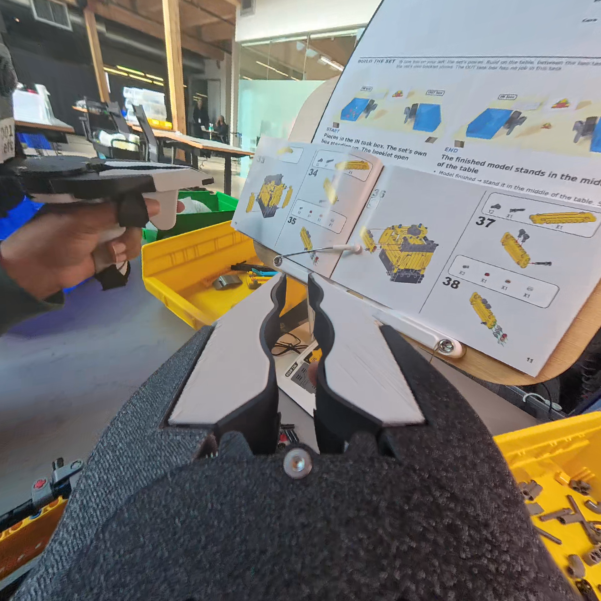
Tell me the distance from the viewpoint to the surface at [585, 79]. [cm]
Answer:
18.9
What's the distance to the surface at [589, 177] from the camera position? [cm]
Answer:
18.1
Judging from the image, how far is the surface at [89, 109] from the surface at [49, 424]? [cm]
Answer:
556.6
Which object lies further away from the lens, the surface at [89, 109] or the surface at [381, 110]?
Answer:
surface at [89, 109]
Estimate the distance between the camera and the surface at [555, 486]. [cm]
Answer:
28.7
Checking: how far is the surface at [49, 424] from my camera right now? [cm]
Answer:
26.1
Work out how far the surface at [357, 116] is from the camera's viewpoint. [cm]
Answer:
27.5
